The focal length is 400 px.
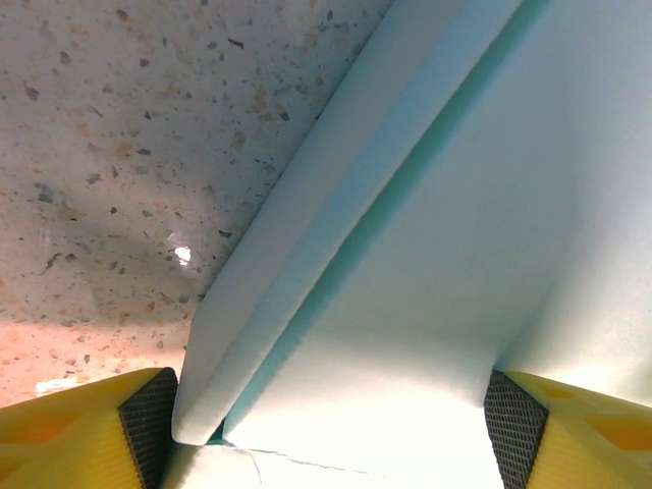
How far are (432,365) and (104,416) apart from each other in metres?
0.06

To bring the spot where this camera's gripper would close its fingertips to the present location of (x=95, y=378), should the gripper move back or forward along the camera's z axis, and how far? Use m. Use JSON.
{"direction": "forward", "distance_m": 0.018}

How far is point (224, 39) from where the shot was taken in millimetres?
80

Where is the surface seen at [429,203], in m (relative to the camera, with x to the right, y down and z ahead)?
(0.017, -0.007, 0.066)

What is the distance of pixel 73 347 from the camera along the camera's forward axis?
0.10m

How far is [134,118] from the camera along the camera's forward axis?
83mm

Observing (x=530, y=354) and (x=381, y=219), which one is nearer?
(x=381, y=219)

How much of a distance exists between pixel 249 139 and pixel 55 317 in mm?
67

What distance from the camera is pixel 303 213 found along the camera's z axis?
6.7 centimetres

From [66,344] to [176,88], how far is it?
0.240ft

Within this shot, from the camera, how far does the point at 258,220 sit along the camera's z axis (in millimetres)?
94

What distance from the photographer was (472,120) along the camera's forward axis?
0.201 feet

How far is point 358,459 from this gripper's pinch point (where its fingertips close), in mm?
18

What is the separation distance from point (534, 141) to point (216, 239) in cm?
7.3

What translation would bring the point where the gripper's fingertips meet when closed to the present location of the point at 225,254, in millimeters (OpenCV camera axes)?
(-27, -32, 10)

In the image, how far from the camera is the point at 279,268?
2.55 inches

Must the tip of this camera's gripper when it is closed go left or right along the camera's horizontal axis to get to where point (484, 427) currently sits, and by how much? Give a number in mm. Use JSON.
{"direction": "right", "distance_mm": 39}

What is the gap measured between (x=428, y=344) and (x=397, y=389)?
13 millimetres

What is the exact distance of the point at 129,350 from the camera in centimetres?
10.9

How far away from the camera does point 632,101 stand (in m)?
0.07

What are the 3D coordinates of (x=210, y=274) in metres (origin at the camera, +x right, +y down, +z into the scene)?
(-0.030, 0.008, 0.105)

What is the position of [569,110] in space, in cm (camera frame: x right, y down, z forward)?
(4.1, -2.2, 6.5)

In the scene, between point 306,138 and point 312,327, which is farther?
point 306,138

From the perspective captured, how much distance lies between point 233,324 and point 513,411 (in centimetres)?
5.9

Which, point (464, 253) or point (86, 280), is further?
point (86, 280)
